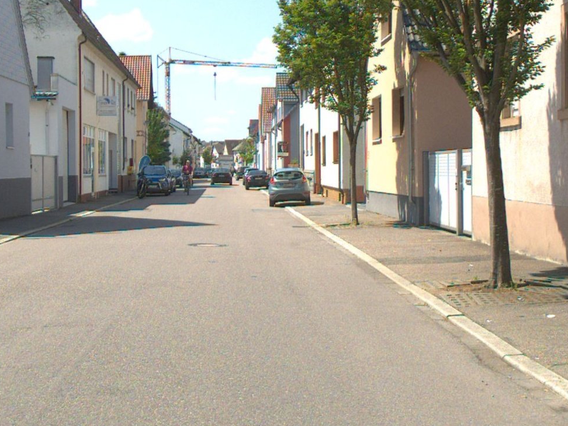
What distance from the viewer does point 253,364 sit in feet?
24.4

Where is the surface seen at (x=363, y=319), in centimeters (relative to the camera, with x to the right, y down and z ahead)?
(80, 104, 974)

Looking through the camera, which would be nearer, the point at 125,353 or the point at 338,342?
the point at 125,353

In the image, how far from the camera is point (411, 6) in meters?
12.4

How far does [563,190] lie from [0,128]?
57.3ft

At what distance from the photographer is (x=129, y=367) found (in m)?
7.19

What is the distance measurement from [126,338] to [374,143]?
22.3 metres

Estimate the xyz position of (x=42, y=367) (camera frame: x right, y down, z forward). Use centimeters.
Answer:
(-184, 112, 715)

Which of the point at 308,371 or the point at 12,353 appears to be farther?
the point at 12,353

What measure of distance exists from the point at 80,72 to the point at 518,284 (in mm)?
32065

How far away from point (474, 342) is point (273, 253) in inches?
345

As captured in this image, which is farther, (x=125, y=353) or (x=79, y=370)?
(x=125, y=353)

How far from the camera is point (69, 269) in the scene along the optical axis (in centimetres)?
1430

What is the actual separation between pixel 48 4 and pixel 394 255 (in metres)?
27.7

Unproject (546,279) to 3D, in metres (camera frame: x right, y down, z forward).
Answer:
(3.25, 0.77, 11.94)

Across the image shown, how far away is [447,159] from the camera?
71.3ft

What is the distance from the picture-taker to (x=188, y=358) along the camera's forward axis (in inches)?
299

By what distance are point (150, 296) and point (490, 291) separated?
4.01m

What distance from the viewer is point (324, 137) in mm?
45811

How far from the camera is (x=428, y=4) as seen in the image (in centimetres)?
1280

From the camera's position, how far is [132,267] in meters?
14.4

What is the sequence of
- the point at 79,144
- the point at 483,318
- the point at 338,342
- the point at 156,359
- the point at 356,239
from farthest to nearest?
1. the point at 79,144
2. the point at 356,239
3. the point at 483,318
4. the point at 338,342
5. the point at 156,359

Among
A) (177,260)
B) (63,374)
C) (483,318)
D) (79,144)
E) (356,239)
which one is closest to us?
(63,374)
